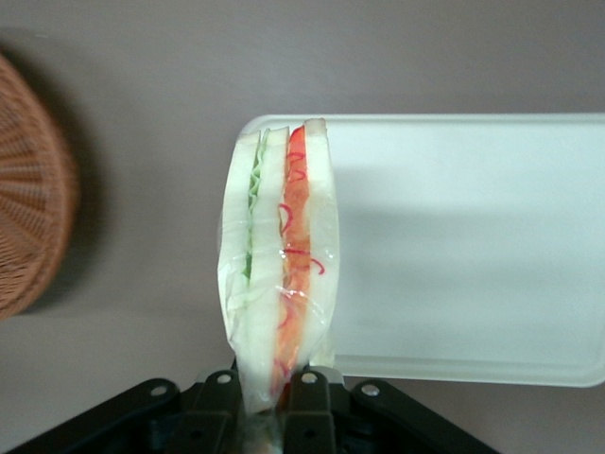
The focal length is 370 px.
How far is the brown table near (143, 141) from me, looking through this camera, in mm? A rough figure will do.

358

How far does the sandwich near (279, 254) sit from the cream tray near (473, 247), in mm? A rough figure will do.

276

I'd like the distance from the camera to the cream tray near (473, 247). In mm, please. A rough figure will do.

356

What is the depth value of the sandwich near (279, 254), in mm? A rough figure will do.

141

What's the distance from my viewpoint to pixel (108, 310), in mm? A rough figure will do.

406

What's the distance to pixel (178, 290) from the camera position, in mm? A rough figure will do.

394

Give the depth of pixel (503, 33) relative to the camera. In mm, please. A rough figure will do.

312

